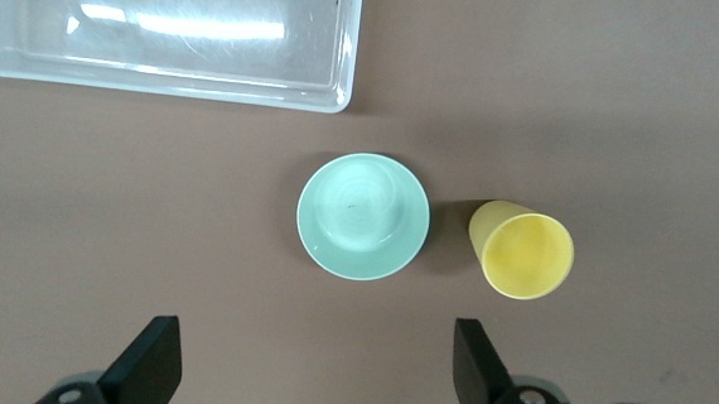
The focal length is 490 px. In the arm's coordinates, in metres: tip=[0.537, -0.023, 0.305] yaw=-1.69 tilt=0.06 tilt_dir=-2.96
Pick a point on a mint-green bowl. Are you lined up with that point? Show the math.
Mint-green bowl: at (363, 208)
Where the gripper would land: (331, 182)
Offset right in the picture ≈ 0.031 m
Offset up in the picture ≈ -0.027 m
Picture right, in the arm's axes = (cos(yaw), sin(yaw)) = (cos(-1.69), sin(-1.69)) = (-0.119, -0.993)
Picture up, in the arm's axes = (-sin(yaw), cos(yaw)) = (0.993, -0.119)
Move = offset right × picture right + offset up × picture up = 0.031 × (-0.119, -0.993) + (-0.027) × (0.993, -0.119) = (-0.030, -0.028) m
Goal = tip + move = (0.537, -0.023) + (-0.030, -0.028) = (0.507, -0.051) m
Length of the move = √((-0.030)² + (-0.028)²) = 0.041 m
Lined up (within 0.02 m)? 0.041 ≥ 0.02, so no
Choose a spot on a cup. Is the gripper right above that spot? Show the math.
Cup: at (524, 246)
Where the gripper would land: (331, 182)
Offset right in the picture ≈ 0.179 m
Offset up in the picture ≈ -0.060 m
Picture right, in the arm's axes = (cos(yaw), sin(yaw)) = (cos(-1.69), sin(-1.69)) = (-0.119, -0.993)
Picture up, in the arm's axes = (-sin(yaw), cos(yaw)) = (0.993, -0.119)
Move = offset right × picture right + offset up × picture up = 0.179 × (-0.119, -0.993) + (-0.060) × (0.993, -0.119) = (-0.081, -0.171) m
Goal = tip + move = (0.537, -0.023) + (-0.081, -0.171) = (0.456, -0.194) m
Length of the move = √((-0.081)² + (-0.171)²) = 0.189 m
Lined up (within 0.02 m)? 0.189 ≥ 0.02, so no
